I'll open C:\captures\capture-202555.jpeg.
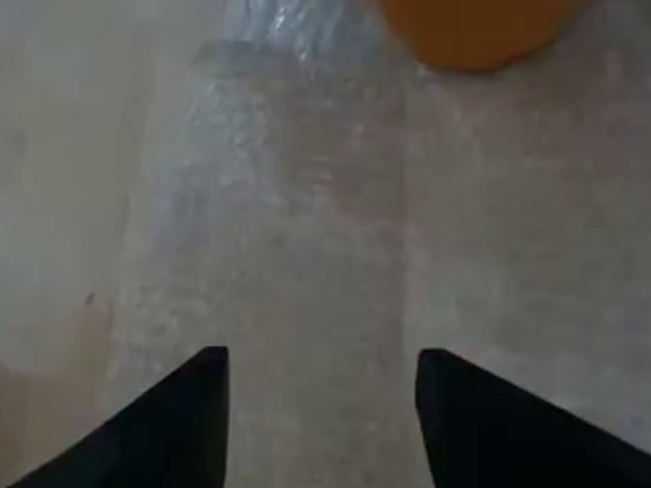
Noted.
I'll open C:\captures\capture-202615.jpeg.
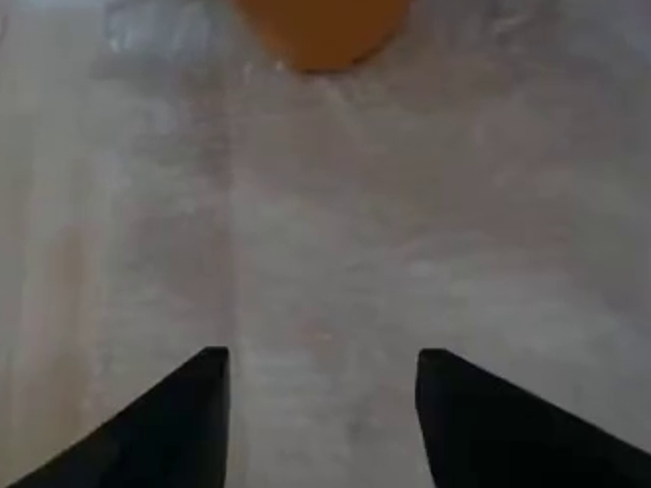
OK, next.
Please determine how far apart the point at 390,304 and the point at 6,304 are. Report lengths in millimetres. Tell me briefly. Just about 211mm.
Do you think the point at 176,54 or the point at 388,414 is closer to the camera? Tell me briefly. The nearer one is the point at 388,414.
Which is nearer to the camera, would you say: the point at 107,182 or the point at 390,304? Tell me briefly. The point at 390,304, by the look of it.
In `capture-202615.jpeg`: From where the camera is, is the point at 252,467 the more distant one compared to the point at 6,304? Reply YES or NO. NO
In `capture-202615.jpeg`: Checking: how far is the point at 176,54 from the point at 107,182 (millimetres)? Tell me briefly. Estimated: 79mm.
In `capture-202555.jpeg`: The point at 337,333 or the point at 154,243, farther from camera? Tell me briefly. the point at 154,243
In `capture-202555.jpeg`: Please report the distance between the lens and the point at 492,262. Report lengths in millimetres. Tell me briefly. Looks like 209mm.
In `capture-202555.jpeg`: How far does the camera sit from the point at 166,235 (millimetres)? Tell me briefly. 273mm.
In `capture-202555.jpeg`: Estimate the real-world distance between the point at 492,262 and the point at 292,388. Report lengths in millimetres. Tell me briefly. ~79mm
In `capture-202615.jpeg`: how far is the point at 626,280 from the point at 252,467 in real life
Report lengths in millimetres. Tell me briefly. ~146mm
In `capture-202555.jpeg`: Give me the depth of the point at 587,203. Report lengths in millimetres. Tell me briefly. About 203mm.
